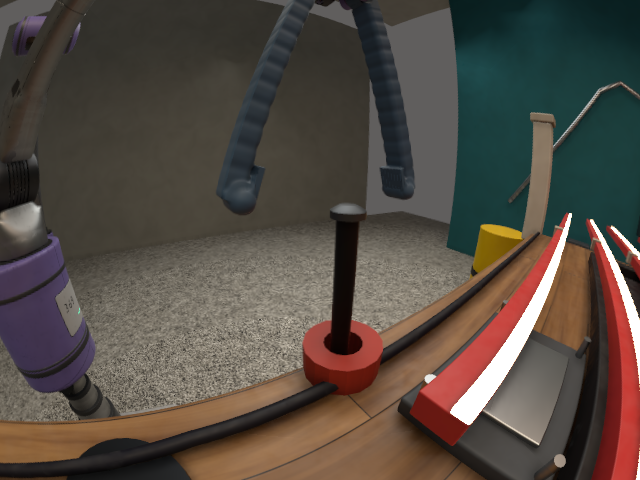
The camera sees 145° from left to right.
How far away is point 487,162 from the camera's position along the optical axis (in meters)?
2.777

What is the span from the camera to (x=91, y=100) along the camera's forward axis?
7.164 feet

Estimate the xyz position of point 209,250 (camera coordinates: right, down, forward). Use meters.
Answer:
(-1.538, 0.146, 3.283)

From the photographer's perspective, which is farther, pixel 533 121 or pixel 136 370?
pixel 136 370

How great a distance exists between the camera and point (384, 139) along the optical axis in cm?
30.7

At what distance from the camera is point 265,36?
10.809 feet

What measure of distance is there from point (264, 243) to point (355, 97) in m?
3.514

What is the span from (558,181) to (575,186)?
0.779ft

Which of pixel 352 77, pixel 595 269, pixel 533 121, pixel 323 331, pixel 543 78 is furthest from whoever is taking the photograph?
pixel 352 77

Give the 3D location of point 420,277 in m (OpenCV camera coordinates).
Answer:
(1.112, 0.415, 2.621)

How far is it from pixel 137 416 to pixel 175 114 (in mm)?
4014

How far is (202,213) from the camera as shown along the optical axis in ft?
12.176

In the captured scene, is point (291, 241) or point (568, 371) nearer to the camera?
point (568, 371)

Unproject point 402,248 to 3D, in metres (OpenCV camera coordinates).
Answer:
(1.197, 0.123, 3.528)

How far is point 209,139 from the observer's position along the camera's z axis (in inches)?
135.36

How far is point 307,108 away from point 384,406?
4690mm

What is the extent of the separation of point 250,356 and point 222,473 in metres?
1.449

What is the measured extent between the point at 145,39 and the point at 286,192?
12.094 ft

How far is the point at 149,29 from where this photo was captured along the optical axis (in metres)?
2.259

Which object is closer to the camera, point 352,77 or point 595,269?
point 595,269

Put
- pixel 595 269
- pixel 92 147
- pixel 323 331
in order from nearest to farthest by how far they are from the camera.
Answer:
pixel 323 331 < pixel 595 269 < pixel 92 147

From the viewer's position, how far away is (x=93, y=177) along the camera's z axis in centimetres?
256.6

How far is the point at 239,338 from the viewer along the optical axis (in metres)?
1.636
